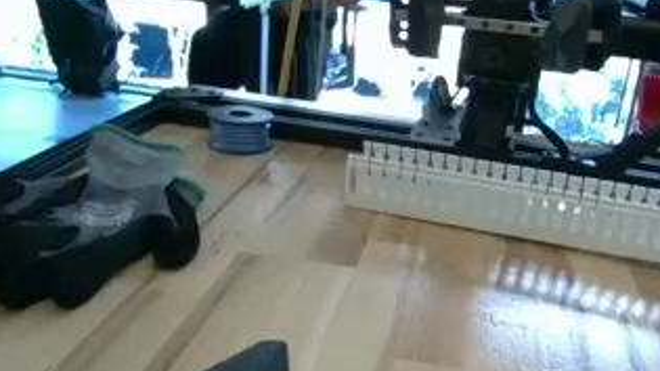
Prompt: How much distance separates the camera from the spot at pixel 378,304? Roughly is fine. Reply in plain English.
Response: In this image, the depth of the spot at pixel 378,304 is roughly 456 mm.

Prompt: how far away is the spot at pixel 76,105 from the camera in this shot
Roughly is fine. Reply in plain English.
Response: From the viewpoint of this photo, the spot at pixel 76,105 is 3906 mm away.

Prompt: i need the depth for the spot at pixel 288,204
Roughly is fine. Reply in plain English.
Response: The depth of the spot at pixel 288,204 is 612 mm.

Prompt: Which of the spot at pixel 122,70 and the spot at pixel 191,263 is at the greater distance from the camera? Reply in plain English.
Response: Between the spot at pixel 122,70 and the spot at pixel 191,263, the one lying at greater depth is the spot at pixel 122,70.

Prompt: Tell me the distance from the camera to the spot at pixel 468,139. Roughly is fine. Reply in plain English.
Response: Seen from the camera, the spot at pixel 468,139 lies at a depth of 713 mm.

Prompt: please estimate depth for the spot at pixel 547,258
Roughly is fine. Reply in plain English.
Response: From the lens, the spot at pixel 547,258 is about 534 mm away.

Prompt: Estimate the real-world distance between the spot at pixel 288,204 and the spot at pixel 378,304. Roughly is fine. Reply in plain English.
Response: Between the spot at pixel 288,204 and the spot at pixel 378,304, the distance is 182 mm.

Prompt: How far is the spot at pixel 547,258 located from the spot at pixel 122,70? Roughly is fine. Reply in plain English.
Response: As the crow flies, the spot at pixel 547,258 to the spot at pixel 122,70 is 3728 mm.

